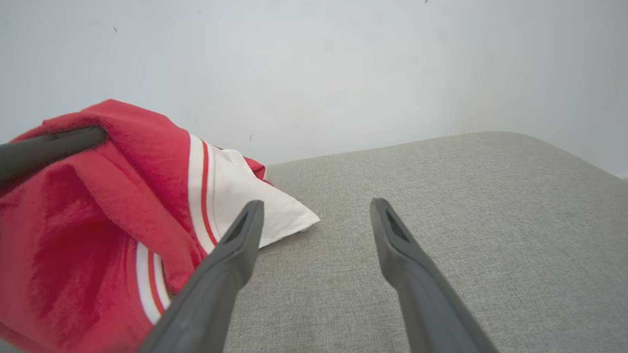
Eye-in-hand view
The spot at (433,11) and the spot at (533,135): distance?
Options: 37.1 centimeters | 104.3 centimeters | 62.2 centimeters | 22.1 centimeters
Answer: 37.1 centimeters
The spot at (369,147) from the spot at (176,15), distance?
Options: 16.2 centimeters | 45.3 centimeters | 27.1 centimeters
Answer: 45.3 centimeters
I'd like the distance from the camera to the spot at (369,147).
Options: 135.8 centimeters | 61.8 centimeters | 28.1 centimeters | 12.8 centimeters
Answer: 61.8 centimeters
Camera-wise, the spot at (83,211) or the spot at (573,122), which is closer?
Options: the spot at (573,122) | the spot at (83,211)
Answer: the spot at (83,211)
Estimate the distance between the camera and the spot at (279,73).
Options: 114.3 centimeters | 55.5 centimeters
Answer: 55.5 centimeters
